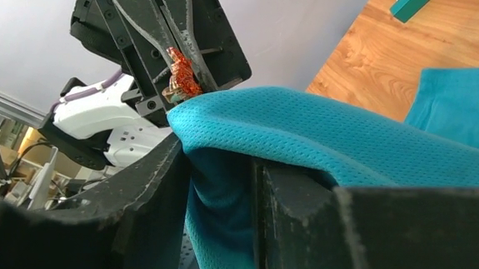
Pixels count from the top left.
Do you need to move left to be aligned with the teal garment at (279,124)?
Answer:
No.
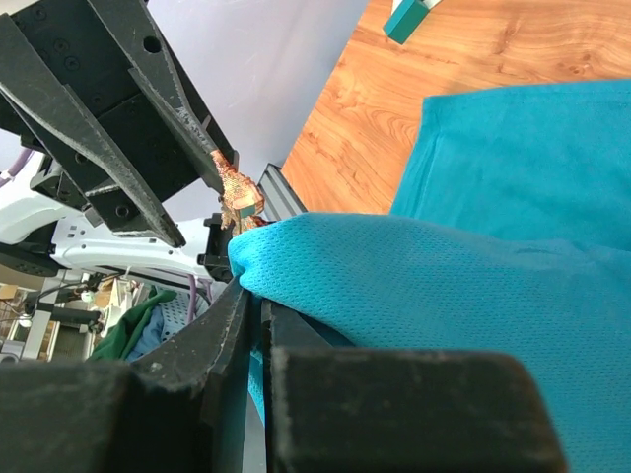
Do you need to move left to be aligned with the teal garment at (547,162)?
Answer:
No.
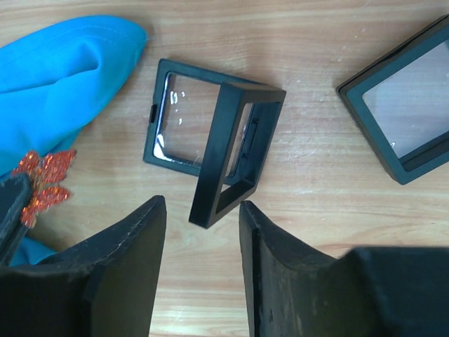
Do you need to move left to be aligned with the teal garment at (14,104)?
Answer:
Yes.
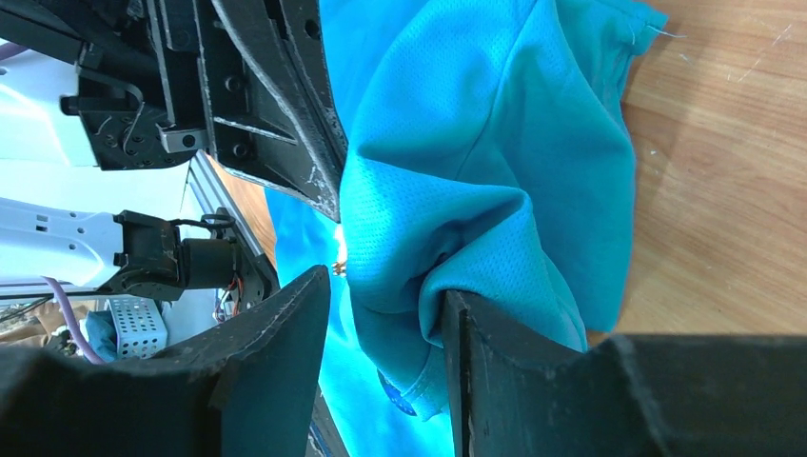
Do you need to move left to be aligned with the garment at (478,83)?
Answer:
No.
